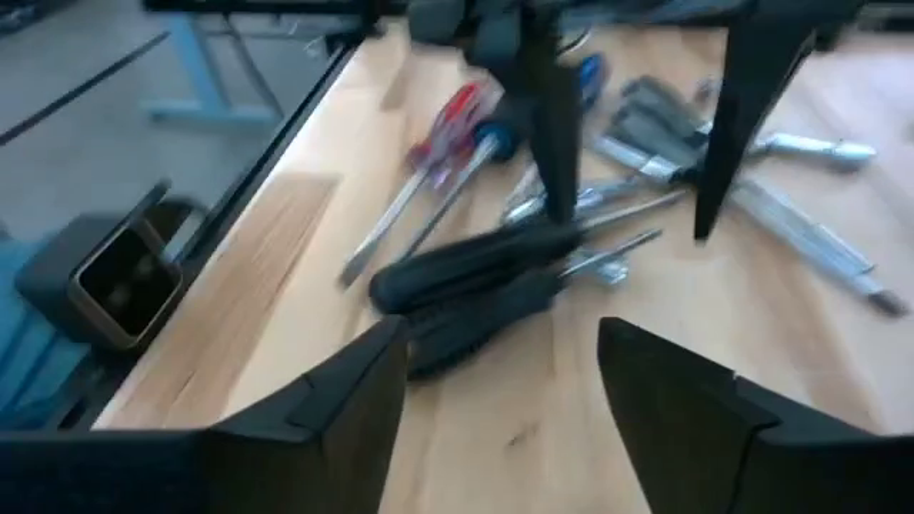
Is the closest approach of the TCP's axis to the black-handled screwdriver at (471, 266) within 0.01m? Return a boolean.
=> False
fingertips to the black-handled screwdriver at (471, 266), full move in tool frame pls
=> 0.006m to the left / 0.023m down / 0.104m forward
